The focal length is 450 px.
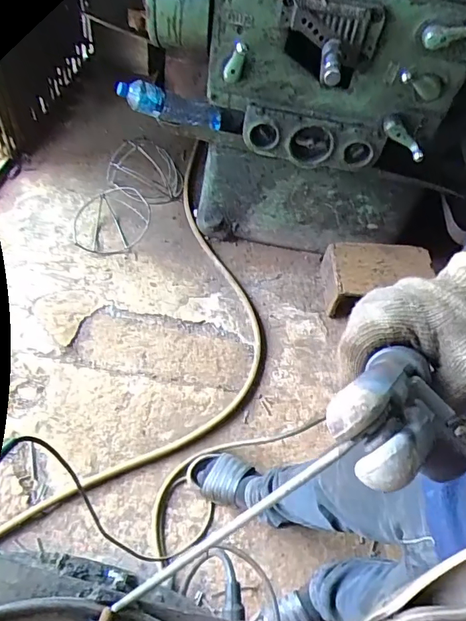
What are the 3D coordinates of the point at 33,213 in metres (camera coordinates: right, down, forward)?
(-0.648, -0.316, 1.476)

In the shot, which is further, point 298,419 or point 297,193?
point 297,193

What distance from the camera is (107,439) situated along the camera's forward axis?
3.649ft

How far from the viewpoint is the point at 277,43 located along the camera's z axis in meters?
0.950

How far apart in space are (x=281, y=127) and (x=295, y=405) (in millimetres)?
706

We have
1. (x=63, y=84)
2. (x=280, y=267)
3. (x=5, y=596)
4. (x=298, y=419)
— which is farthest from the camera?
(x=63, y=84)

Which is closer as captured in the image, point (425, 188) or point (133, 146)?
point (425, 188)

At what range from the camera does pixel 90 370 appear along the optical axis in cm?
120.6

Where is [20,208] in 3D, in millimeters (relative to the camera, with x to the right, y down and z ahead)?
(-693, -332, 1480)

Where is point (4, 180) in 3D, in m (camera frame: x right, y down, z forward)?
(-0.773, -0.440, 1.540)

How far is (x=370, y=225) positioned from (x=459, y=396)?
1244mm

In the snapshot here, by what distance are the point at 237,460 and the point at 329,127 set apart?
81.8cm

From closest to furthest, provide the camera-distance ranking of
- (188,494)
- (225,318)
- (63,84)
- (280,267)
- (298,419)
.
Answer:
1. (188,494)
2. (298,419)
3. (225,318)
4. (280,267)
5. (63,84)

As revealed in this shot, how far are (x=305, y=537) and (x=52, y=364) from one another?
76.1 cm

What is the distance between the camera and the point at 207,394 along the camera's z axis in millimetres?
1198

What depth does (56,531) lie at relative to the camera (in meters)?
0.993

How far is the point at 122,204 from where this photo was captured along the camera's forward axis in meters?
1.499

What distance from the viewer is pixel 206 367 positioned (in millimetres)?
1250

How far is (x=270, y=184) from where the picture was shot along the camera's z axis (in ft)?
4.478

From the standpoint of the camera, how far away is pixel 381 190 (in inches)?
52.69

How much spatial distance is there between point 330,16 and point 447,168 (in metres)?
0.622

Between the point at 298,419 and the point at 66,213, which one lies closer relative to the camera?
the point at 298,419

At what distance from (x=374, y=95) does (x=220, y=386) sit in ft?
2.595
